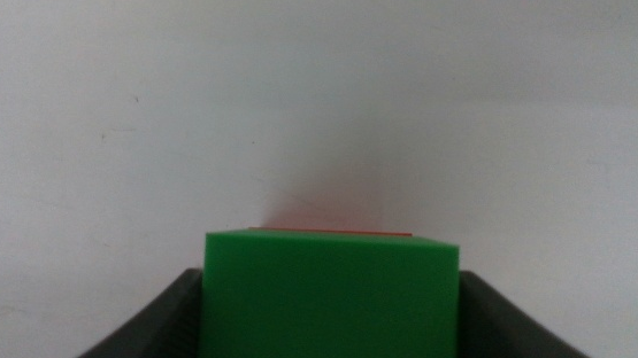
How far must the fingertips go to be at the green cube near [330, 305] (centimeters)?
1.8 centimeters
